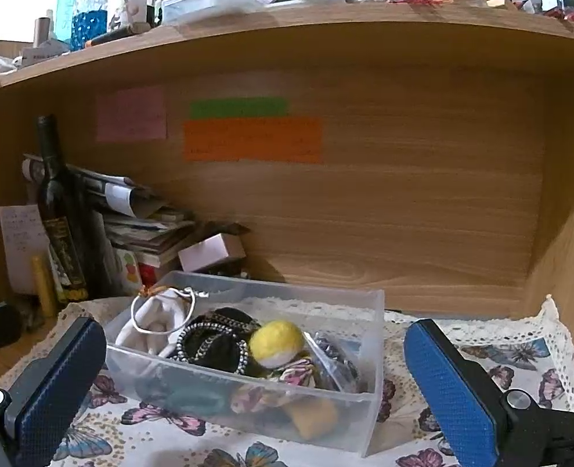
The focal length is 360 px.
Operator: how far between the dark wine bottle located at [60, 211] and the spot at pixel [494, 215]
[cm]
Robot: Around 57cm
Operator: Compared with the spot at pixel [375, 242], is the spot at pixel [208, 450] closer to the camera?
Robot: Yes
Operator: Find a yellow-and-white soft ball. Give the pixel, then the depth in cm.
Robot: [277, 342], 29cm
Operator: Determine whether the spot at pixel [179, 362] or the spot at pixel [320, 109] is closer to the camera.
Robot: The spot at pixel [179, 362]
